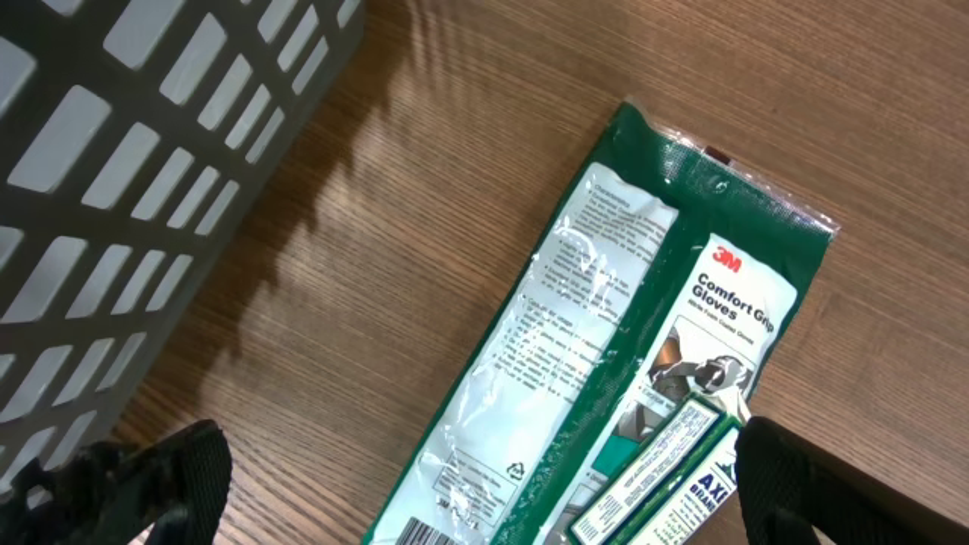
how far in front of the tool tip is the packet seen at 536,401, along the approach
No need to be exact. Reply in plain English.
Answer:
Something like 4 inches.
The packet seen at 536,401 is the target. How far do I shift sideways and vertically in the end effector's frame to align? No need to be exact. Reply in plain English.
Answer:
You'd move 1 inch to the right and 3 inches down.
